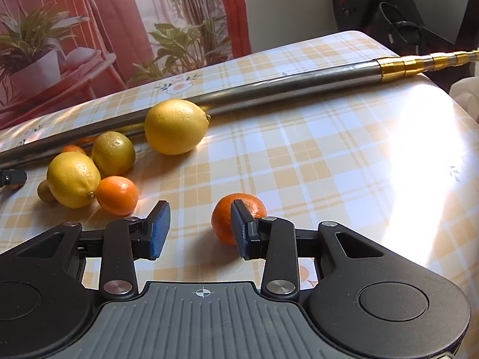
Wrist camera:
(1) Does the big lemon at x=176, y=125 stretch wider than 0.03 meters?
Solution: yes
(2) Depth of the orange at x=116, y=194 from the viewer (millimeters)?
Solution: 231 millimeters
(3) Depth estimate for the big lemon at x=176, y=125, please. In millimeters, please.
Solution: 258 millimeters
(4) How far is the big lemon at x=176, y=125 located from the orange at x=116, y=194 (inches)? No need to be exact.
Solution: 3 inches
